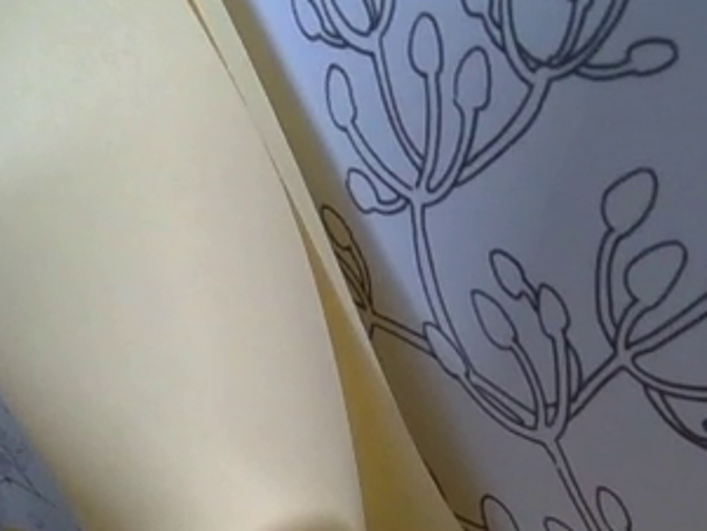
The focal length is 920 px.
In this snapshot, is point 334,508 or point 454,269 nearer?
point 454,269

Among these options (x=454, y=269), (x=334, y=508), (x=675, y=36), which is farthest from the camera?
(x=334, y=508)

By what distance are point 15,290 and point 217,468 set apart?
0.047 m

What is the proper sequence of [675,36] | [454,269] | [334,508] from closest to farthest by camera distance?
[675,36] < [454,269] < [334,508]

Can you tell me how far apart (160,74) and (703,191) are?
62 mm

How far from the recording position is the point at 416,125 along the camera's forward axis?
7.8 cm

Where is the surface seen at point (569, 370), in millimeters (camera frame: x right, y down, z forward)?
(18, 9, 74)

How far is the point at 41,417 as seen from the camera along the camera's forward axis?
0.156 m

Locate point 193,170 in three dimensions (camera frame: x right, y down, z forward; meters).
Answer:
(-0.017, -0.010, 0.103)

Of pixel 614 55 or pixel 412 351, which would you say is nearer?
pixel 614 55

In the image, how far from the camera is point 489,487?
85 millimetres

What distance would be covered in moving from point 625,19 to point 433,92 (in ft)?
0.060

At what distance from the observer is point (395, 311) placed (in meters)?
0.087

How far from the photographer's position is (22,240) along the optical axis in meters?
0.136

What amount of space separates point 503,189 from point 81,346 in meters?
0.084

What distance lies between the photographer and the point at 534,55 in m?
0.067

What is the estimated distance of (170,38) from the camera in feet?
0.322

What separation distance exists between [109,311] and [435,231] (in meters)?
0.062

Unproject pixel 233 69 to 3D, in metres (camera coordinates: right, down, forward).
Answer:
(-0.012, -0.019, 0.093)

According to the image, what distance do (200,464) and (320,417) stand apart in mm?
31

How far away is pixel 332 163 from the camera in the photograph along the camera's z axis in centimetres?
8.7

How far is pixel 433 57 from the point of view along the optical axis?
0.074 m

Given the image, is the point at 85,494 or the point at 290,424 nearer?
the point at 290,424
